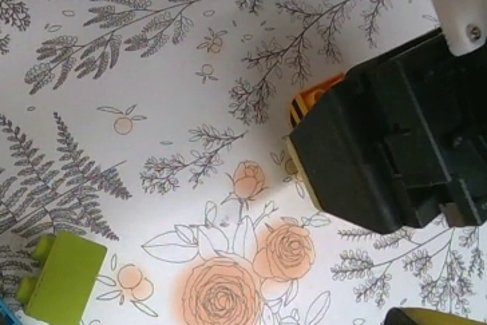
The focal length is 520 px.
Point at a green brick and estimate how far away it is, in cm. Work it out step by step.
Location: (56, 300)
Edge pixels: (43, 319), (77, 235)
Size in pixels = √((77 − 43)² + (319 − 235)²) = 91 px
Real size ≈ 3.1 cm
Depth = focal length × real size / size in pixels = 520 × 3.1 / 91 = 17.7 cm
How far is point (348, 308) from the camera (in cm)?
25.4
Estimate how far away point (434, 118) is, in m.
0.16
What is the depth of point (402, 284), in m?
0.27
